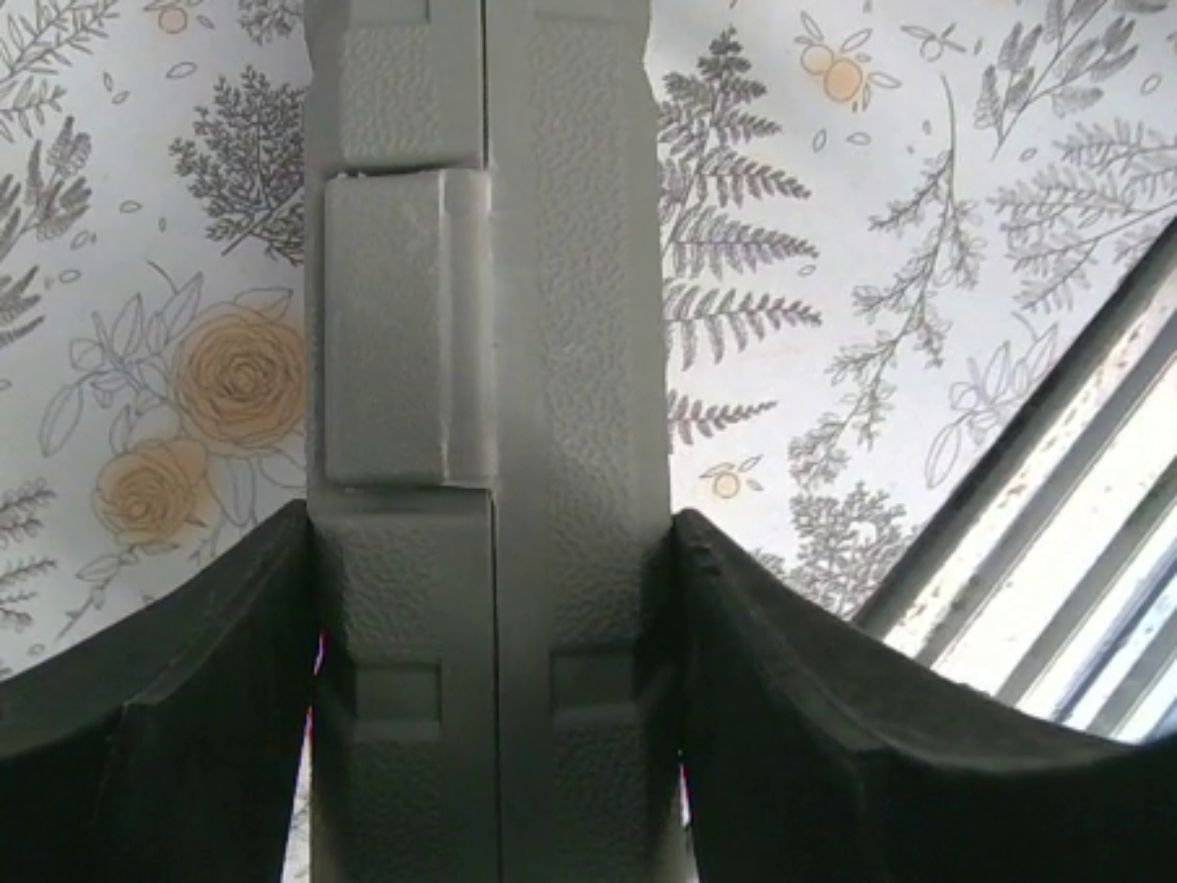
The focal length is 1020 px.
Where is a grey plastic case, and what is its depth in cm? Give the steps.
Pixel: (497, 764)
Opposite edges: (316, 383), (662, 380)
Span in pixels = √((662 − 316)² + (383 − 380)²) = 346 px
Actual span ≈ 4.3 cm
Depth = focal length × actual span ÷ span in pixels = 1020 × 4.3 ÷ 346 = 12.7 cm
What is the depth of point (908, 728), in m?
0.069
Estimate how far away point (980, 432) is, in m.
0.306
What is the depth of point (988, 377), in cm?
30.6
